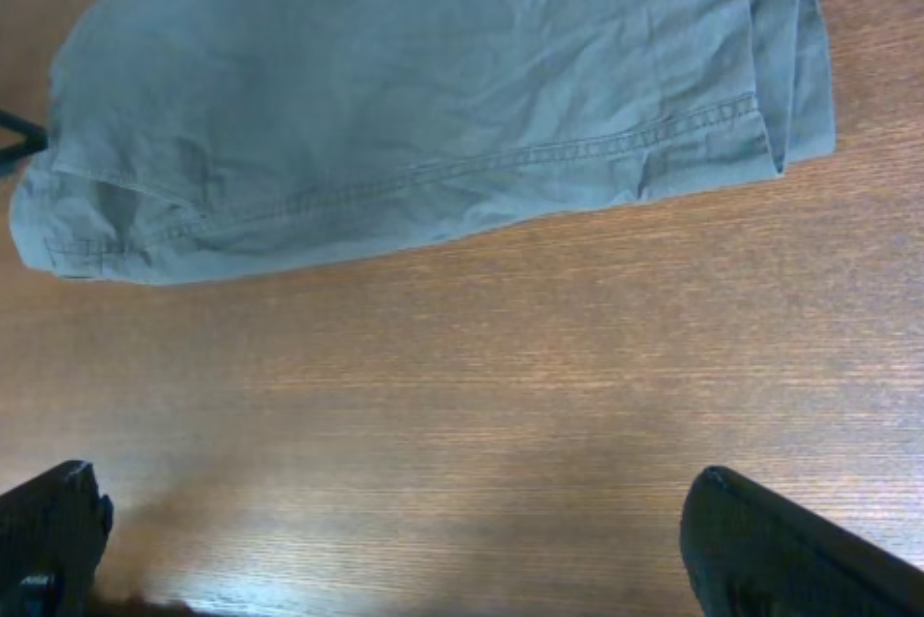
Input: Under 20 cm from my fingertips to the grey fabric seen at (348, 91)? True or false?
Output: false
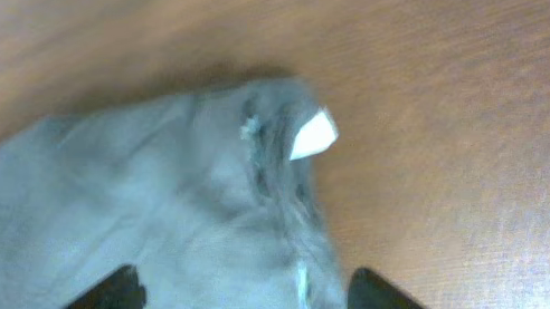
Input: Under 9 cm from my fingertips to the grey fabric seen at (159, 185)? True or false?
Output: false
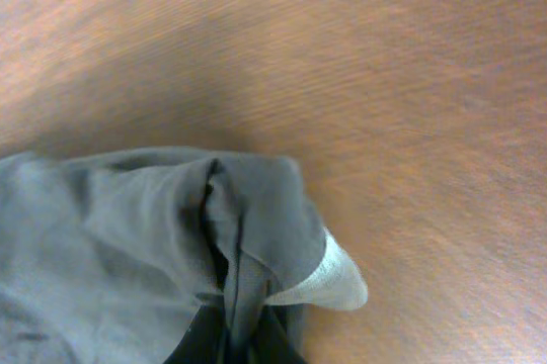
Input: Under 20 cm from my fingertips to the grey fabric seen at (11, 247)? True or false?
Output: true
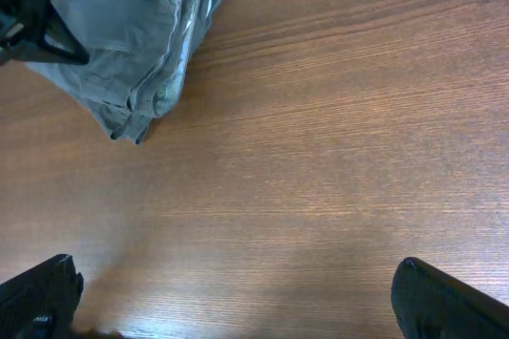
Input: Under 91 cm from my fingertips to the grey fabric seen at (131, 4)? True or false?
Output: true
